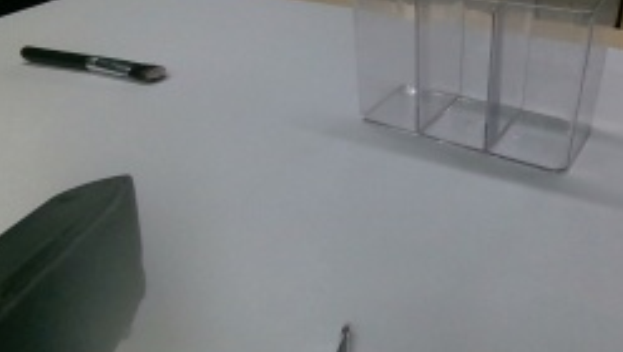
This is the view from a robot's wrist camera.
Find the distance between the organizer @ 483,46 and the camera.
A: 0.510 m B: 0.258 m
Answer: B
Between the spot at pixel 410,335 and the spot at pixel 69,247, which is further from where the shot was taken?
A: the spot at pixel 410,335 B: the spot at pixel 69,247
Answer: A
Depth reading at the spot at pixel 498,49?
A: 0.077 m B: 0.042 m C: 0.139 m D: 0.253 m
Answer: D
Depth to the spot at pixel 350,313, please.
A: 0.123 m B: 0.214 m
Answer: B
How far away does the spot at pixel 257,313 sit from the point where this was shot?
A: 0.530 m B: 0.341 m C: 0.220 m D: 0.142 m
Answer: C
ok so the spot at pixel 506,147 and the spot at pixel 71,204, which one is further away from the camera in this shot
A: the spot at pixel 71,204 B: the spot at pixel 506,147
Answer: B
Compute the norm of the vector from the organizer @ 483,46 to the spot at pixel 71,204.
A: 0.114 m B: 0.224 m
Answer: B
